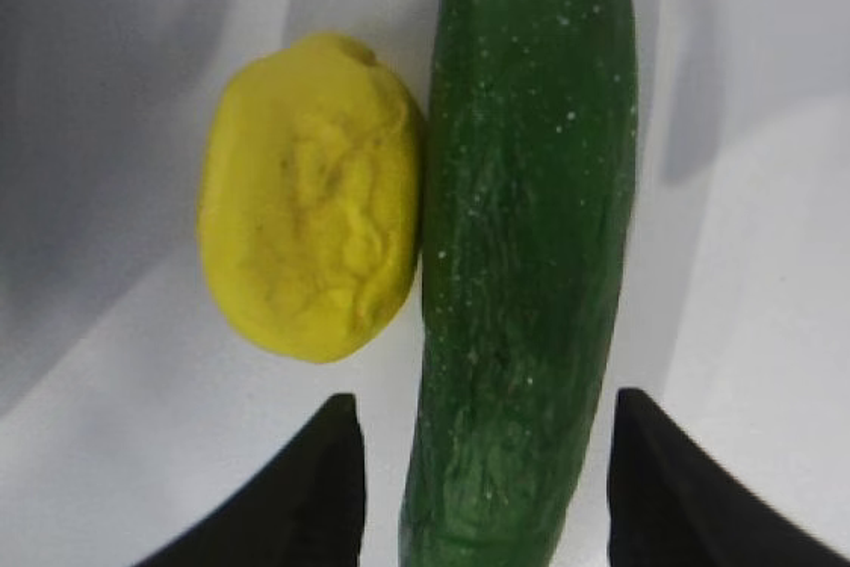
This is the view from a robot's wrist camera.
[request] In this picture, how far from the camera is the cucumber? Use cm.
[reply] 14.0 cm.
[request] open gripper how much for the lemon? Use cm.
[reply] 4.3 cm.
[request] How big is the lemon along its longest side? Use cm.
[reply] 6.7 cm.
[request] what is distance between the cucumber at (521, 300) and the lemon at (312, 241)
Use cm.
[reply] 4.2 cm.
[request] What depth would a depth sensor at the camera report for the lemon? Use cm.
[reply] 14.2 cm.
